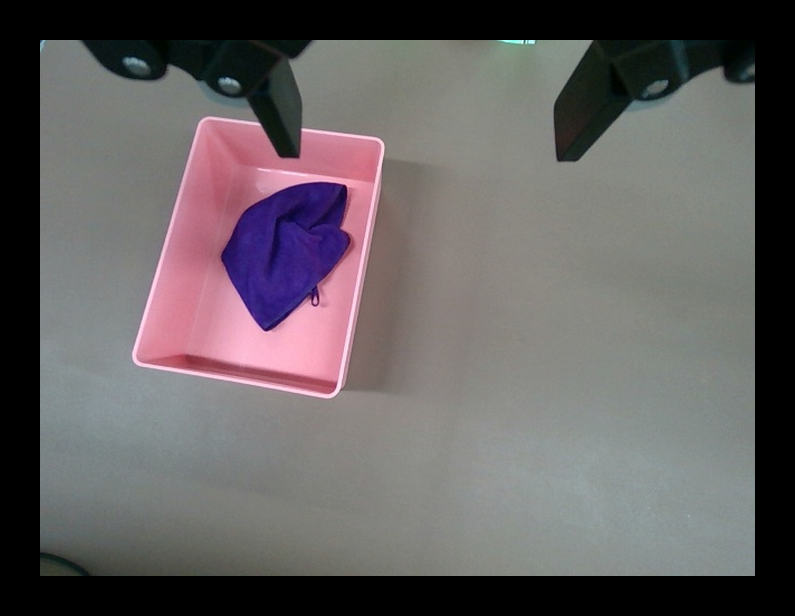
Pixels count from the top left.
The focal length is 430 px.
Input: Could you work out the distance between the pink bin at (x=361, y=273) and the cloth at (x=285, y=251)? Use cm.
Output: About 13.1 centimetres, straight-line.
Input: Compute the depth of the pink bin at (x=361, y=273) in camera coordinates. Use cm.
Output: 51.6 centimetres or so.
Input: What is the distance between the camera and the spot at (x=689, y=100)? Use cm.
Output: Approximately 64.4 centimetres.
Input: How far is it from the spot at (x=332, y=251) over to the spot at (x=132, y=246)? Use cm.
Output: Just about 29.1 centimetres.
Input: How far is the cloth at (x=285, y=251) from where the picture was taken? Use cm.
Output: The cloth at (x=285, y=251) sits about 58.3 centimetres away.
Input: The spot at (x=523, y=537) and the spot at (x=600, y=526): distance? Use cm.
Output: Around 9.6 centimetres.
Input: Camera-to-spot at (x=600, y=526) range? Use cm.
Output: About 52.5 centimetres from the camera.
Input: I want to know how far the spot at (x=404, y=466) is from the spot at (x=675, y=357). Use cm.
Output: That's roughly 38.2 centimetres.
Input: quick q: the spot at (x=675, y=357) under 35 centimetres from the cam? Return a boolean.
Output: False
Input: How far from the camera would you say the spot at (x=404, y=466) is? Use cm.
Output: It's 54.5 centimetres away.
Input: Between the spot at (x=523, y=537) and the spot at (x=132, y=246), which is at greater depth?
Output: The spot at (x=132, y=246) is farther.
